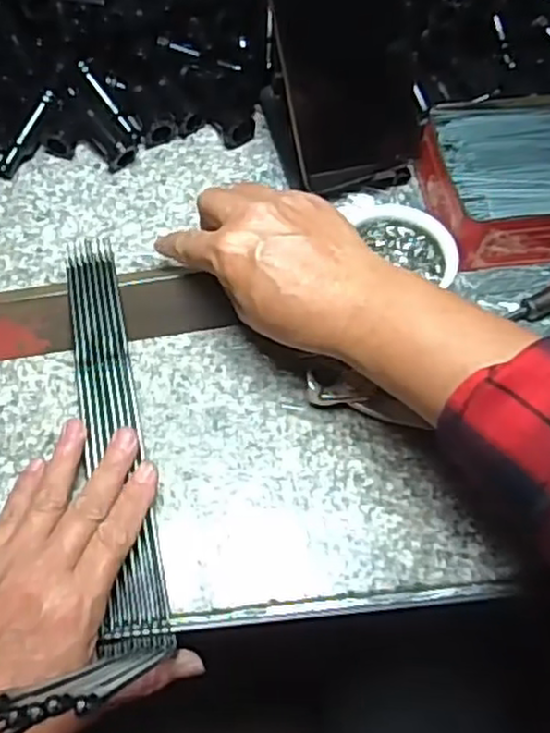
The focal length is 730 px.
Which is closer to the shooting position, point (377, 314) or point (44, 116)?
point (377, 314)

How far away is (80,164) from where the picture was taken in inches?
19.81

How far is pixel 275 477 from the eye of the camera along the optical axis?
1.321ft

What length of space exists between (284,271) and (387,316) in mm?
56

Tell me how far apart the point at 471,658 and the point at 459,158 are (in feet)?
1.004

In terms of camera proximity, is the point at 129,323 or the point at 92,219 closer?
the point at 129,323

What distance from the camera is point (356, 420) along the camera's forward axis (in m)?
0.422

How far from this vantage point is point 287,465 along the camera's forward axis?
1.334ft

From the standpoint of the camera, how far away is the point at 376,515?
0.398 metres

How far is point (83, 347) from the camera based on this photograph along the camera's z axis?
0.405 metres

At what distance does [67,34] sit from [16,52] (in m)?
0.041

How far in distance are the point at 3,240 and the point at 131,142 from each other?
0.381ft

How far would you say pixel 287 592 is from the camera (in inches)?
14.82

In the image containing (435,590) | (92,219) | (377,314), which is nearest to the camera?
(377,314)

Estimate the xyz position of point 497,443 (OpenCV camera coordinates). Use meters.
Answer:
(0.089, 0.030, 0.315)

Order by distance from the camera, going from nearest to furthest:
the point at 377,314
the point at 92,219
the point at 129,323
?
the point at 377,314, the point at 129,323, the point at 92,219

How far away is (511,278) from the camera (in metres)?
0.472

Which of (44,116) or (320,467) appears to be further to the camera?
(44,116)

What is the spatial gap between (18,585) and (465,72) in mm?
446

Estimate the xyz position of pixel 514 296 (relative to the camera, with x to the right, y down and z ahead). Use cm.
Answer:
(14.4, -4.5, 46.6)

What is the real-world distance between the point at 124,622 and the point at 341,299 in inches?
7.48

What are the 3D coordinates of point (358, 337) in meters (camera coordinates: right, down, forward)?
(0.038, -0.015, 0.350)

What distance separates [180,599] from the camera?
14.53 inches
